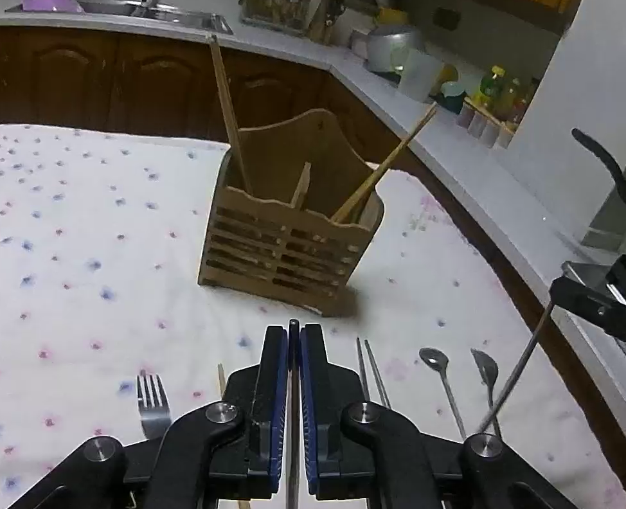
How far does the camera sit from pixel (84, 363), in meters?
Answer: 0.271 meters
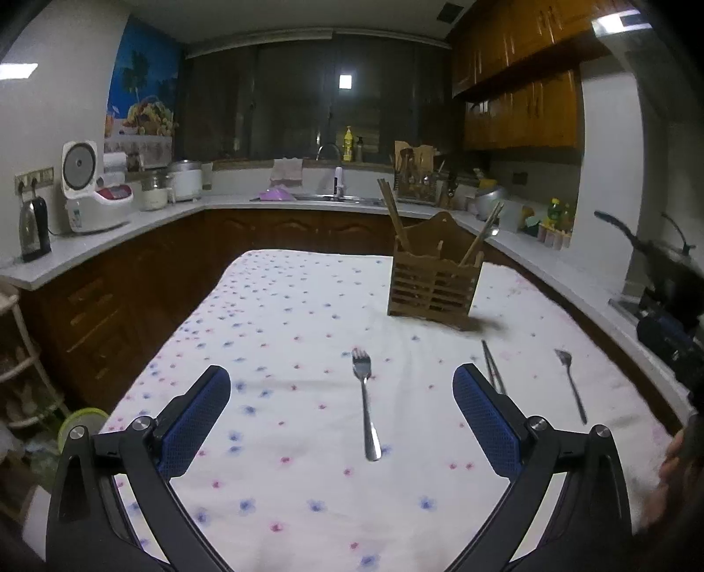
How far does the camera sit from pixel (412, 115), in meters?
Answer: 1.733 meters
